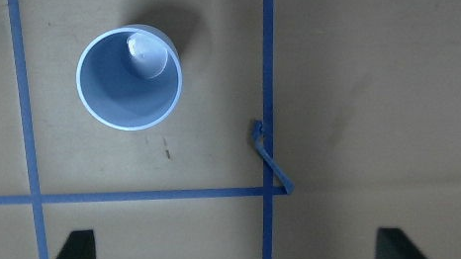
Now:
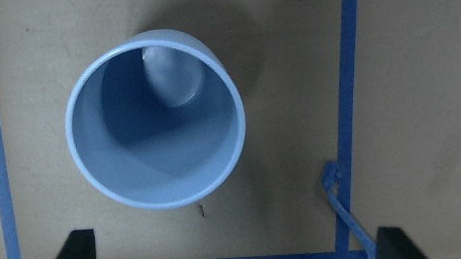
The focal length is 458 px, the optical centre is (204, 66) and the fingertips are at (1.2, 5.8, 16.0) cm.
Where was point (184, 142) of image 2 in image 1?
[151, 98]
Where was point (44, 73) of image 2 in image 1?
[59, 54]
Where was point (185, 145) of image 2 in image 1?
[152, 99]
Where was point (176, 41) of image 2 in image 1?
[146, 31]
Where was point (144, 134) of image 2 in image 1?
[127, 93]
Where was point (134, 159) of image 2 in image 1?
[119, 107]
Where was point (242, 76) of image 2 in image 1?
[196, 58]
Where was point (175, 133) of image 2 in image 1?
[147, 93]
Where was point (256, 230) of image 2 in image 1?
[207, 169]
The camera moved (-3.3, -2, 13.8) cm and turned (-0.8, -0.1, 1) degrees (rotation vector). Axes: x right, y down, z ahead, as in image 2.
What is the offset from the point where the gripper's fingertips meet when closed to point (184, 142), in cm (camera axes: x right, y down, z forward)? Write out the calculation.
Same point in image 1: (151, 98)
Lens distortion: small
Corrected for the turn = (151, 98) rotated by (0.8, 0.1, -1) degrees = (152, 92)
Disparity in y = 92 - 142 = -50 px
Pixels from centre = 92 - 66 = 26 px
Depth = (focal length × move down - pixels from centre × move ahead) / disparity = (458 × (-2) - 26 × 13.8) / (-50) = (-916 - 358.8) / (-50) = -1274.8 / (-50) = 25.5 cm
Right of the camera = (x - centre x) × depth / focal length = (184 - 204) × 25.5 / 458 = -1.1 cm
Down from the camera = (y - centre y) × depth / focal length = (142 - 66) × 25.5 / 458 = 4.2 cm
Offset = (right, down, depth) - fingertips = (-1.1, 4.2, 25.5) - (1.2, 5.8, 16.0) = (-2.3, -1.6, 9.5) cm
Between the fingers? no
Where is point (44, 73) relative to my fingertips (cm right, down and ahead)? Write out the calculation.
Same point in image 1: (59, 54)
Lens distortion: small
Corrected for the turn = (59, 54) rotated by (0.8, 0.1, -1) degrees = (60, 50)
Disparity in y = 50 - 73 = -23 px
Pixels from centre = 50 - 66 = -16 px
Depth = (focal length × move down - pixels from centre × move ahead) / disparity = (458 × (-2) - (-16) × 13.8) / (-23) = (-916 - (-220.8)) / (-23) = -695.2 / (-23) = 30.2 cm
Right of the camera = (x - centre x) × depth / focal length = (44 - 204) × 30.2 / 458 = -10.6 cm
Down from the camera = (y - centre y) × depth / focal length = (73 - 66) × 30.2 / 458 = 0.5 cm
Offset = (right, down, depth) - fingertips = (-10.6, 0.5, 30.2) - (1.2, 5.8, 16.0) = (-11.8, -5.3, 14.2) cm
Between the fingers? no
